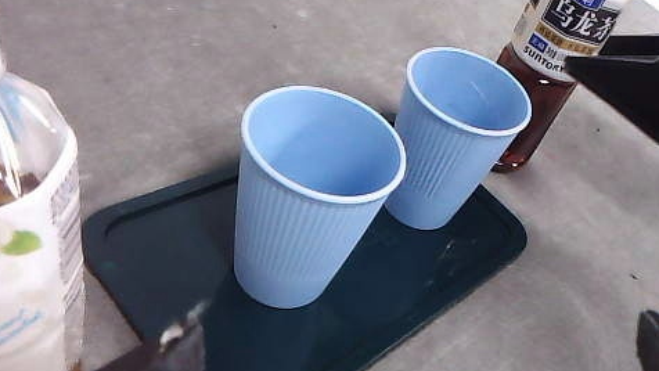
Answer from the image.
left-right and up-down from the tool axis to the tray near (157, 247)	16 cm to the left, 10 cm down
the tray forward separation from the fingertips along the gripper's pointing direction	23 cm
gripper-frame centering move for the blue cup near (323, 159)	6 cm to the left, 5 cm down
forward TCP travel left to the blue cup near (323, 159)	25 cm
